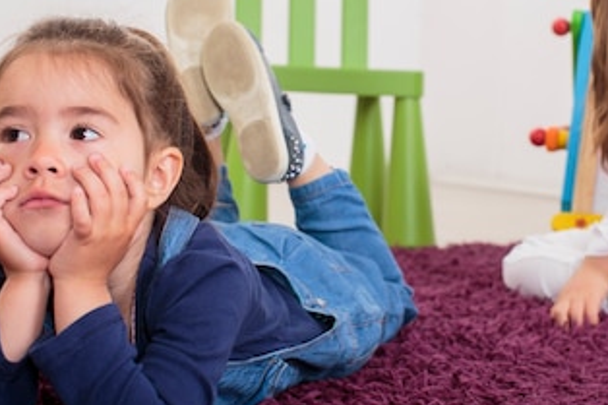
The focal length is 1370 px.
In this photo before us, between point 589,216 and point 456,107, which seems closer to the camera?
point 589,216

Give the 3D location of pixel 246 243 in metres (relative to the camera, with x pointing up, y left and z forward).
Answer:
(-0.03, 0.05, 1.16)

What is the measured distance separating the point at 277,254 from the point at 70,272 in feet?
1.12

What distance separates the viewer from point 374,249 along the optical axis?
1.33m

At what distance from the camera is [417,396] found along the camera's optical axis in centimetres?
114

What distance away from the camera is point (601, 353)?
1341 millimetres

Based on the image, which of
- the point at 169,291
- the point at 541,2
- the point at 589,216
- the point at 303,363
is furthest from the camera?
the point at 541,2

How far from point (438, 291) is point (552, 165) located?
1849 mm

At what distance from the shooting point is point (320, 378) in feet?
3.91

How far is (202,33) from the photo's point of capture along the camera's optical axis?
4.87 feet

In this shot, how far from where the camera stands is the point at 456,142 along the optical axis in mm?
3826

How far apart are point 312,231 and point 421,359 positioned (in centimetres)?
17

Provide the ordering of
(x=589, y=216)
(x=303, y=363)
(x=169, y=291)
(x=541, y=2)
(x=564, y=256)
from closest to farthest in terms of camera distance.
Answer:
(x=169, y=291)
(x=303, y=363)
(x=564, y=256)
(x=589, y=216)
(x=541, y=2)

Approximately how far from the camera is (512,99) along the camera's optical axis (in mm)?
3593

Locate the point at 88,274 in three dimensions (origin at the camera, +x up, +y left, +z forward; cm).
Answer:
(-4, 13, 86)

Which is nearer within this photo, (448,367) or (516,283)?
(448,367)

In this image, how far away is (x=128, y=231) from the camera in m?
0.87

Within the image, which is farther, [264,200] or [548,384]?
[264,200]

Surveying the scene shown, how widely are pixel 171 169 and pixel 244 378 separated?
0.21 m

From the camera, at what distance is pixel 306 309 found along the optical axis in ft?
3.71

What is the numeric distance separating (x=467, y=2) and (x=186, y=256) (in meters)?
2.93

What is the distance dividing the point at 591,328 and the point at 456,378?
0.30m

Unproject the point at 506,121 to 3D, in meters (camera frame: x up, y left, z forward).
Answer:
(0.21, -0.54, 3.62)
